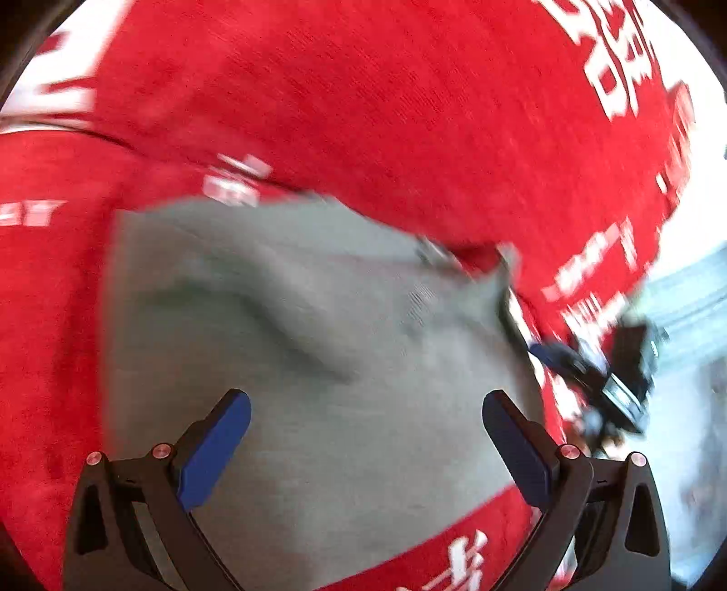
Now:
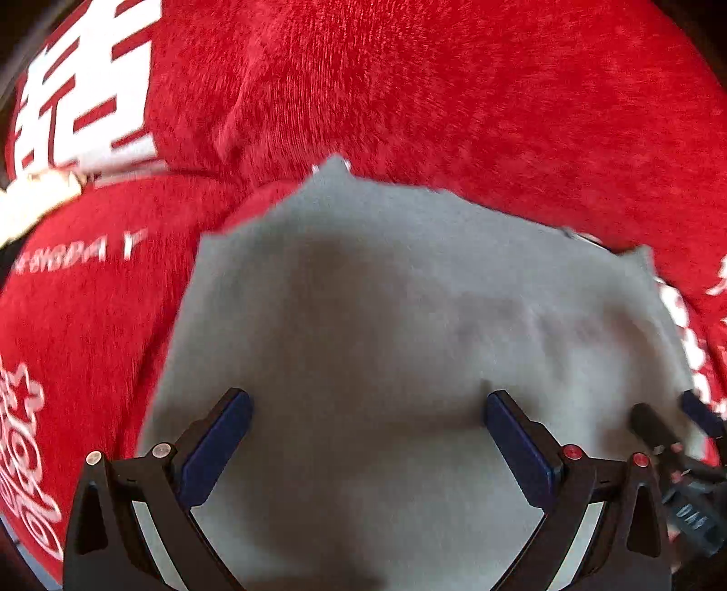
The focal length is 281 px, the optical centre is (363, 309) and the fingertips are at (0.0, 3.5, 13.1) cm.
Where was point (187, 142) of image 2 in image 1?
[117, 106]
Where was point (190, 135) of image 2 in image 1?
[122, 100]
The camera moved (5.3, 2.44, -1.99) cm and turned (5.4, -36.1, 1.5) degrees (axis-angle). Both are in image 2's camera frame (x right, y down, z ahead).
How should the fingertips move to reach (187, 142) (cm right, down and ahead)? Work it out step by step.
In image 1: (117, 106)
Lens distortion: too large to triangulate
Depth by eye ≈ 17.3 cm
Right of the camera ≈ -15.1 cm
Down from the camera ≈ -14.3 cm
Offset = (right, down, depth) − fingertips = (-15.1, -14.3, 17.3) − (0.0, 3.5, 13.1) = (-15.1, -17.8, 4.2) cm
Would closing now pinch that exact spot? no
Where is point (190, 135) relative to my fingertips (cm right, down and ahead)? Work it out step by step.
In image 1: (122, 100)
Lens distortion: too large to triangulate
Depth by eye ≈ 16.6 cm
Right of the camera ≈ -14.4 cm
Down from the camera ≈ -14.4 cm
Offset = (right, down, depth) − fingertips = (-14.4, -14.4, 16.6) − (0.0, 3.5, 13.1) = (-14.4, -17.9, 3.5) cm
Would closing now pinch that exact spot? no
